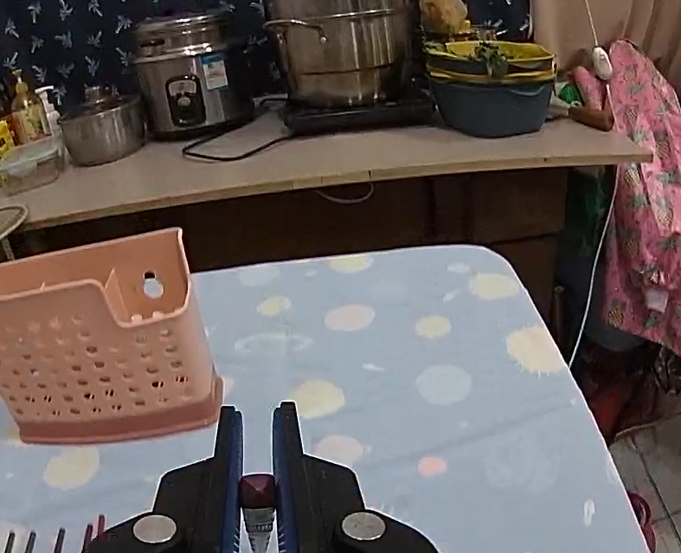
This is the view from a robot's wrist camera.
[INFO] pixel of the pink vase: Pink vase not visible
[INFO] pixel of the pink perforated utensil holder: 91,351
